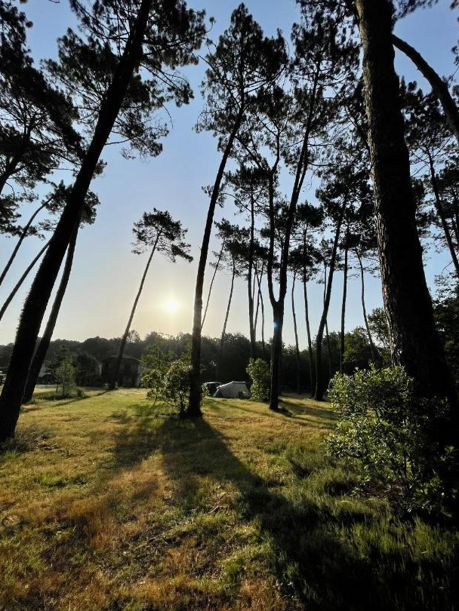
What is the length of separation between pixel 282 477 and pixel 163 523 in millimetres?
1972

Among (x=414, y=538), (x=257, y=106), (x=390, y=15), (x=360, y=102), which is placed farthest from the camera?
(x=257, y=106)

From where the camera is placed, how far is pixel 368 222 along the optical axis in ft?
58.2

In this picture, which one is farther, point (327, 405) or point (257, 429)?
point (327, 405)

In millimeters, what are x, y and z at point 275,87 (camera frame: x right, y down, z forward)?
(1997, -9513, 11654)

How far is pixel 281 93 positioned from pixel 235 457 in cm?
1439

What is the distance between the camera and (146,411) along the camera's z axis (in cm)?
997

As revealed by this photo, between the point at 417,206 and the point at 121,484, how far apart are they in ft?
62.8

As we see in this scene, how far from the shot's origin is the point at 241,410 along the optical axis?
11090 mm

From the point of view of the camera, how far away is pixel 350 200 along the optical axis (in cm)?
1724

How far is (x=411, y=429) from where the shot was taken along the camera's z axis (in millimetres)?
2432

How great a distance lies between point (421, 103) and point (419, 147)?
221 cm

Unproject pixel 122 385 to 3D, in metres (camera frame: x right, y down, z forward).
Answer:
(-16.38, 12.40, 37.80)

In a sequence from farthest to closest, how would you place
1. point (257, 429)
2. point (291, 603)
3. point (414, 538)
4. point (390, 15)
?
point (257, 429)
point (390, 15)
point (414, 538)
point (291, 603)

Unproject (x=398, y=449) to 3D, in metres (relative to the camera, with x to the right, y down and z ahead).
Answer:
(1.63, 1.40, 2.44)

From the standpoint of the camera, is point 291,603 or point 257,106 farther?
point 257,106

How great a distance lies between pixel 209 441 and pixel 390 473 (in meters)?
4.43

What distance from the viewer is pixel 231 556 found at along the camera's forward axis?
222cm

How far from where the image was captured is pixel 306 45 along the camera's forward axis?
10845 millimetres

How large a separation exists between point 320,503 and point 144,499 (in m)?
2.22

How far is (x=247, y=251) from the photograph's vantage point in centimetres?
2102

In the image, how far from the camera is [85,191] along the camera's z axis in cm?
659

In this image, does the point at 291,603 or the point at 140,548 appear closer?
the point at 291,603
